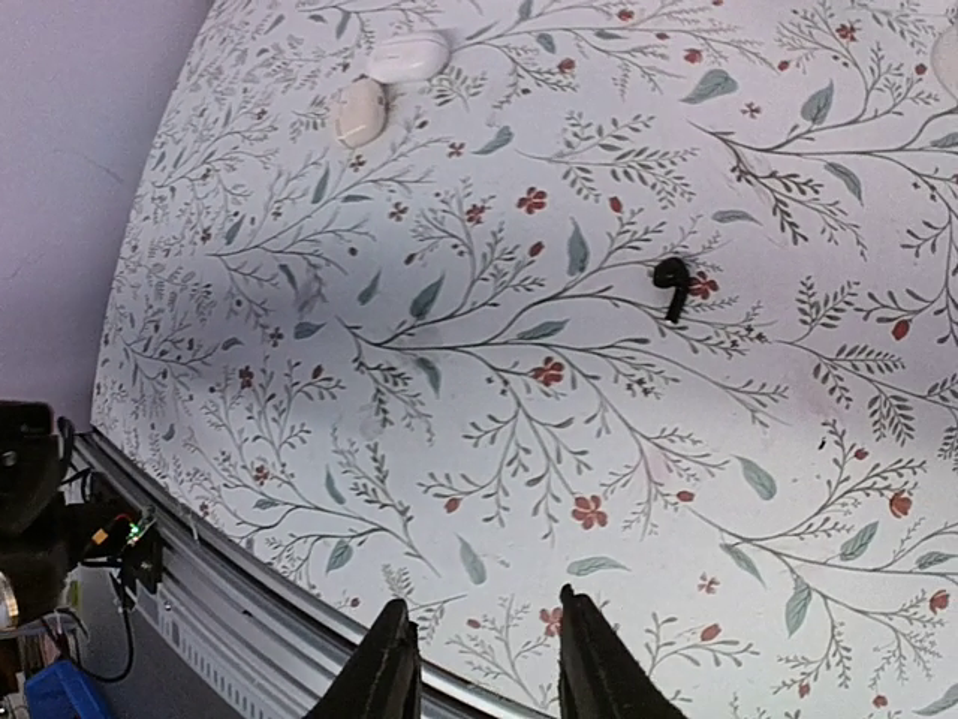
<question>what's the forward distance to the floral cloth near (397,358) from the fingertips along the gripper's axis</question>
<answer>around 21.2 cm</answer>
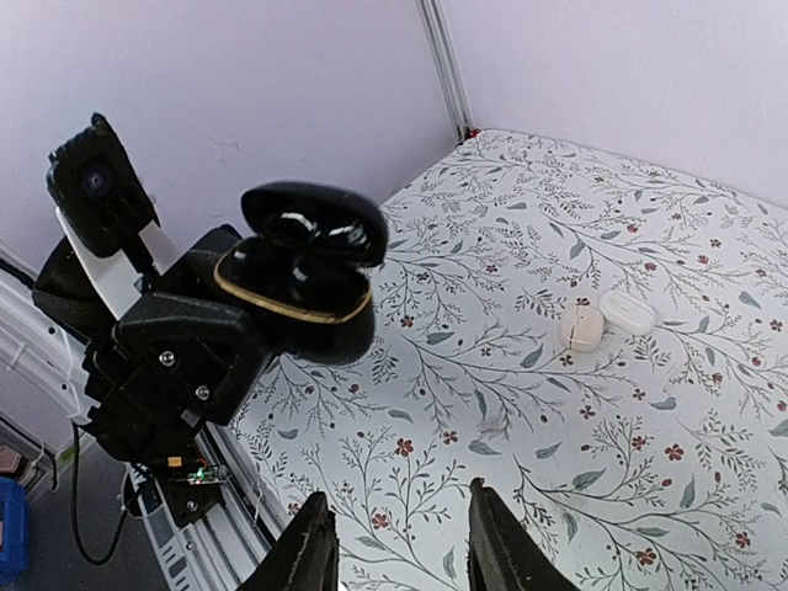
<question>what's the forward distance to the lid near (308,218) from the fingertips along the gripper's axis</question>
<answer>around 5.5 cm</answer>
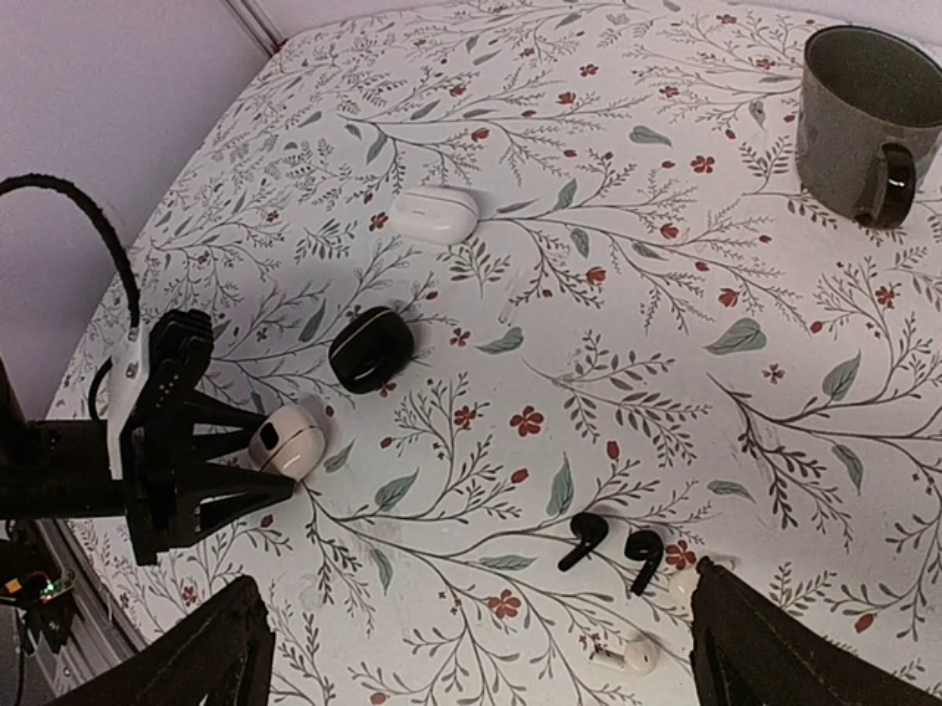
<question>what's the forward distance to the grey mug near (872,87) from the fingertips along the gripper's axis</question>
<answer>around 18.6 cm</answer>
